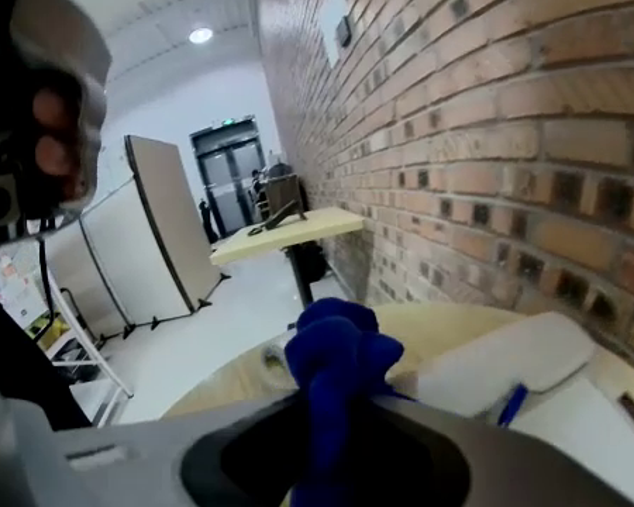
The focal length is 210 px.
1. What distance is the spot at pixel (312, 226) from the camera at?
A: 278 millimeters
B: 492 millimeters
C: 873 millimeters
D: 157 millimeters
C
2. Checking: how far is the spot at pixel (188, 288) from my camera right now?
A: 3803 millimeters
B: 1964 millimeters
B
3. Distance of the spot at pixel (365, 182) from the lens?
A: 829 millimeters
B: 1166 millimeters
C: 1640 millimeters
A
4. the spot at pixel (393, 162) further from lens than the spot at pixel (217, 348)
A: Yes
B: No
B
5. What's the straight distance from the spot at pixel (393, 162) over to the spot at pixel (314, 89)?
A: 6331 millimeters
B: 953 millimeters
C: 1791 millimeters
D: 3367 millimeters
B
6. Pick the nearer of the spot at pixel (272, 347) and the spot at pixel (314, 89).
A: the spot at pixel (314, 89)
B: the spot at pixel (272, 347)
B
